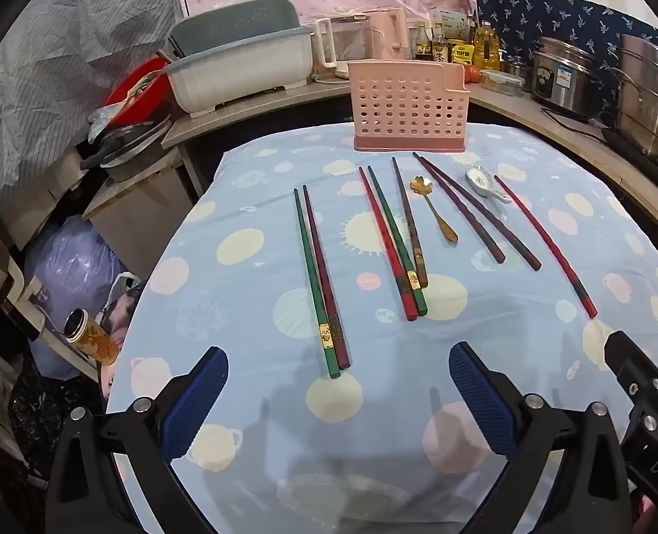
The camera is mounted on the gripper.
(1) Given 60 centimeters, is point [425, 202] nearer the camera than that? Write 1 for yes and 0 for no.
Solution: 1
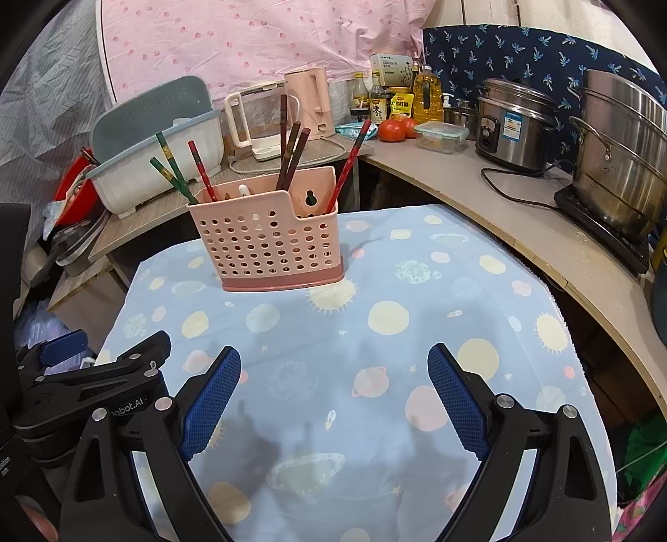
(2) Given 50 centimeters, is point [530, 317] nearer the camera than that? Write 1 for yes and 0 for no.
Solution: 1
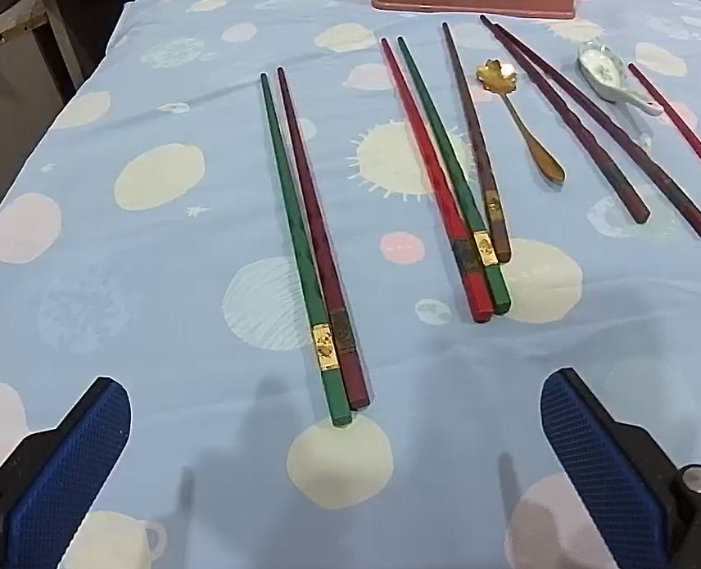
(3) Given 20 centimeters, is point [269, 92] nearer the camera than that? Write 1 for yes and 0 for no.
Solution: 0
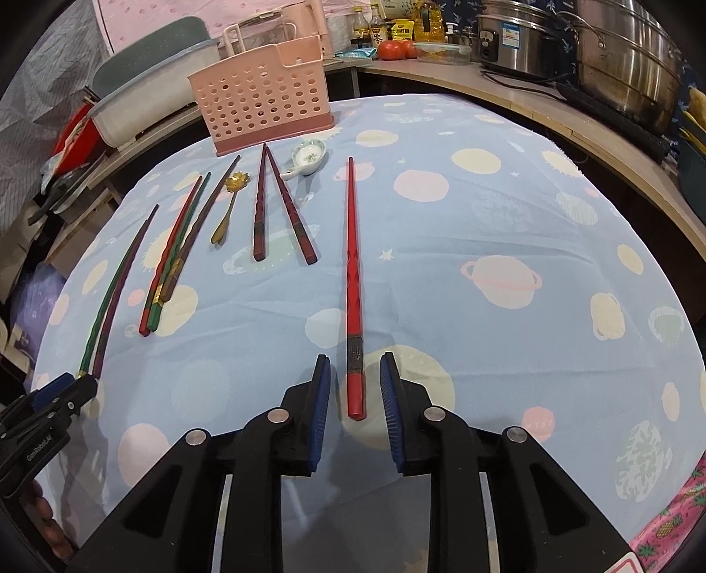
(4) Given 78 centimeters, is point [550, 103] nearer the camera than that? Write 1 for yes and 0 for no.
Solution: 1
